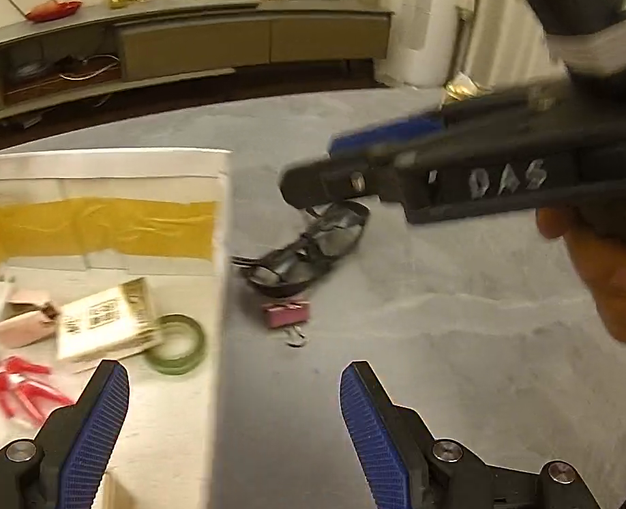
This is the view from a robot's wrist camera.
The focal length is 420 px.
**What depth would a depth sensor at the camera report for the tissue pack at <108, 321>, in cm? Leave out the unit.**
26.1

**Depth of the pink binder clip at <288, 311> from the viewer, in cm? Leave out the unit.**
32.2

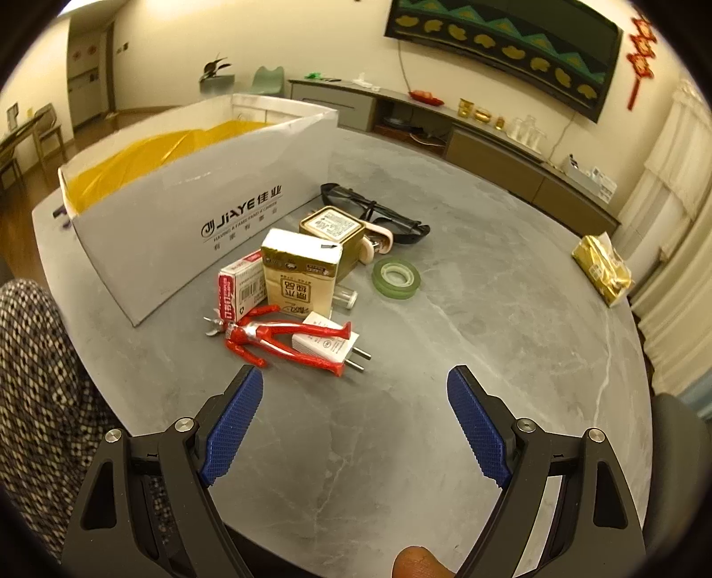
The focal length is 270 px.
**What depth would a depth sensor at the camera report for the white plug adapter at <331, 344>, in cm? Leave out the unit.**
19.5

**Depth of the green tape roll at <395, 277> from the viewer, in cm? Leave out the unit.**
28.1

